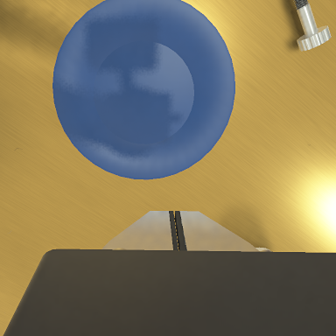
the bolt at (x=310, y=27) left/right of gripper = right
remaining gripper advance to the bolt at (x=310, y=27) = 22cm
